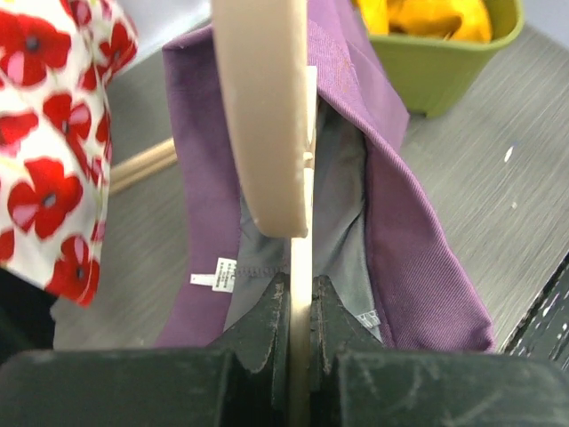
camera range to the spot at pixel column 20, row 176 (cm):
24.5
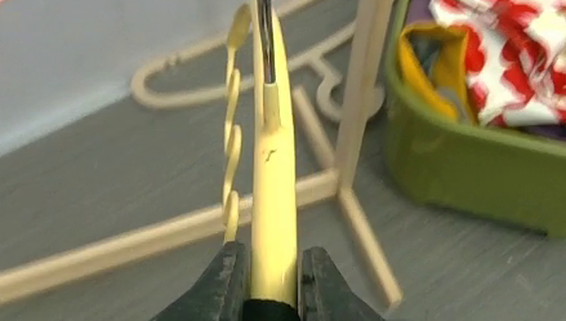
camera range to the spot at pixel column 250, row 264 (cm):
13.3
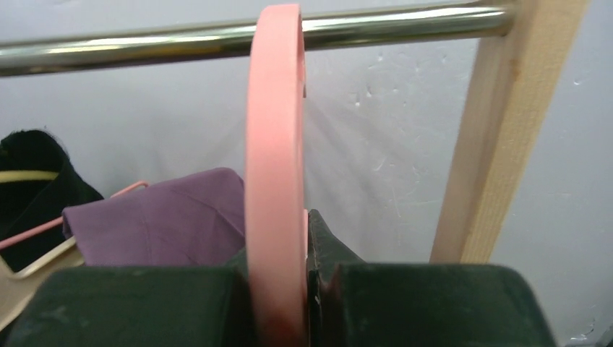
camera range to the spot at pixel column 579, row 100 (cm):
30.9
